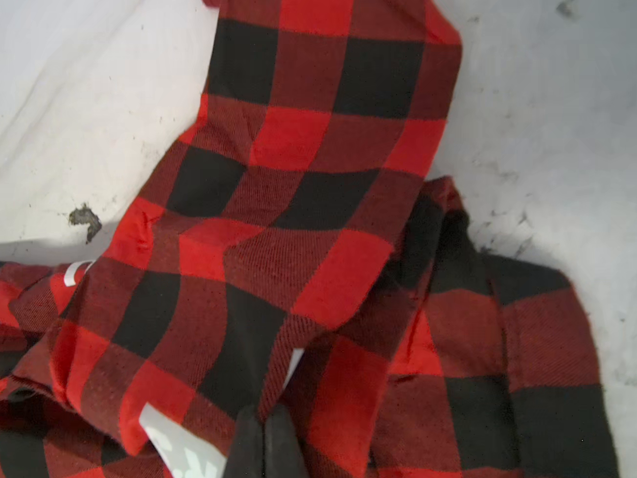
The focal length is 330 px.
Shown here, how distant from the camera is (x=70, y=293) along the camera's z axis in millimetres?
190

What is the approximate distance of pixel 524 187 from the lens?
6.98 inches

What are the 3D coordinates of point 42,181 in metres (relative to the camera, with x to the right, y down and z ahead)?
(-0.218, -0.043, 0.227)

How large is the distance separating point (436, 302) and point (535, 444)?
0.222 feet

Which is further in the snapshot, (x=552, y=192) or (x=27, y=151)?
(x=27, y=151)

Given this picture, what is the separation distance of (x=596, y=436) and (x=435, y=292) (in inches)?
3.21

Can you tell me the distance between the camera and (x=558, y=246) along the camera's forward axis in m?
0.175

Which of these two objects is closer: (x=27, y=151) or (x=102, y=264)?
(x=102, y=264)

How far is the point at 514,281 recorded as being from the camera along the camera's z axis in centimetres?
16.8

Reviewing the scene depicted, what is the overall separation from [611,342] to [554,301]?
3.2 centimetres

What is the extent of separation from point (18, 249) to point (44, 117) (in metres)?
0.102

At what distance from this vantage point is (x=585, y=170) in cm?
17.3

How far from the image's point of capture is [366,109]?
0.564ft

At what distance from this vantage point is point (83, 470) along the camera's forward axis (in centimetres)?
18.4

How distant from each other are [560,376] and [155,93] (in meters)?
0.264

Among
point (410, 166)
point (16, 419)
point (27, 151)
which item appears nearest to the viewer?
point (410, 166)

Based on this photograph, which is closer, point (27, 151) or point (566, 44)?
point (566, 44)

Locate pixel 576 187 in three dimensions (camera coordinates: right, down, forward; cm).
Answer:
(11.5, -2.2, 17.4)

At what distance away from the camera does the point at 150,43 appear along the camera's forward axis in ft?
0.687

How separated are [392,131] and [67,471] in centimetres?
26.8

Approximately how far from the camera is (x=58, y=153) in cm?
22.4

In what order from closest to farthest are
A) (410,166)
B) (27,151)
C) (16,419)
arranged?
(410,166) < (16,419) < (27,151)

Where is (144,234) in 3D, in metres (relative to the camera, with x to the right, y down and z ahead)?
(-0.103, -0.002, 0.180)
